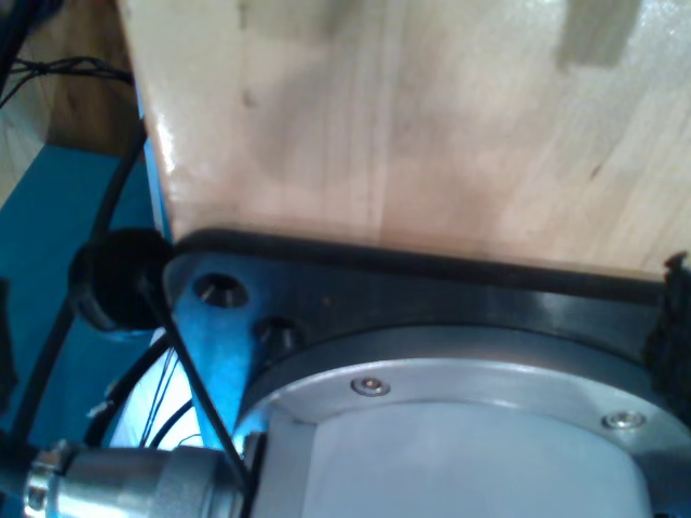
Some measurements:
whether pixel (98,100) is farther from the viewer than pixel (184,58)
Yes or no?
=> yes
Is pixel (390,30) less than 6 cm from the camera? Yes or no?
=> no
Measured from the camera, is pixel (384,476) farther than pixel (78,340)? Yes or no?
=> no
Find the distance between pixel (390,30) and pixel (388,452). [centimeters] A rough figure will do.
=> 8
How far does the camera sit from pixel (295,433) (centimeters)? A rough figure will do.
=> 15
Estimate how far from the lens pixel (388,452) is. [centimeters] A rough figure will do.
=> 13
